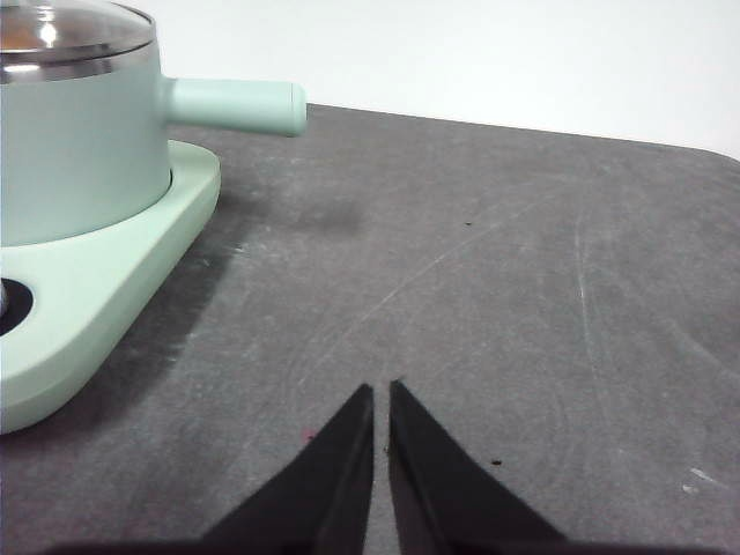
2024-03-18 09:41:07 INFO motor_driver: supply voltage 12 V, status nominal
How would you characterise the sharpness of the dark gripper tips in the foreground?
Blurred and out of focus.
Find the distance between the point at (364,72) and the camera. [metres] Answer in JSON.
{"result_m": 0.676}
Which object, the point at (96,346) or the point at (409,427), has more distance to the camera? Answer in JSON.
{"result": "point at (96,346)"}
In the actual world, the point at (130,57) is how far from the point at (364,72)? [metres] Answer in JSON.
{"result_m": 0.453}
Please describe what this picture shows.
The picture shows a worn, dark grey surface with a lidded pale green pot on a matching base at the left and dark gripper tips at the bottom.
Can you estimate how far the point at (328,363) is from the table seen at (520,290)? [metres] Answer in JSON.
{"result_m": 0.157}
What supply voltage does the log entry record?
The log entry records a supply voltage of 12 V.
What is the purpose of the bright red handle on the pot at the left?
The handle on the pot is pale green rather than bright red, and it appears to be meant for holding the pot.
